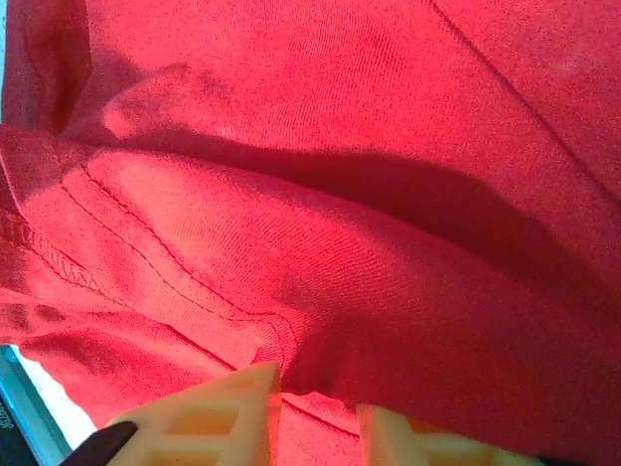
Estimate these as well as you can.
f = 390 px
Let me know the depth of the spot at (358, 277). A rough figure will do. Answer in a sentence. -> The spot at (358, 277) sits 7 cm from the camera.
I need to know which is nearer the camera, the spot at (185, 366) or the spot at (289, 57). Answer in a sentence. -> When the spot at (185, 366) and the spot at (289, 57) are compared by distance to the camera, the closer is the spot at (289, 57).
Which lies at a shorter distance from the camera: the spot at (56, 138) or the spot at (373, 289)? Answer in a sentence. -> Measured from the camera, the closer of the spot at (56, 138) and the spot at (373, 289) is the spot at (373, 289).
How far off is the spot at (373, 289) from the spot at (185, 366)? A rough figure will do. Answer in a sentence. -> Between the spot at (185, 366) and the spot at (373, 289), the distance is 9 cm.
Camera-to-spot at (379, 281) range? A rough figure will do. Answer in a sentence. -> The camera is separated from the spot at (379, 281) by 7 cm.
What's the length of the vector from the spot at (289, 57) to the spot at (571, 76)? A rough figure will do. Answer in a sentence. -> The straight-line distance between the spot at (289, 57) and the spot at (571, 76) is 5 cm.
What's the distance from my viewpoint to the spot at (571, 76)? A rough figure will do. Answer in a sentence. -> The spot at (571, 76) sits 6 cm from the camera.
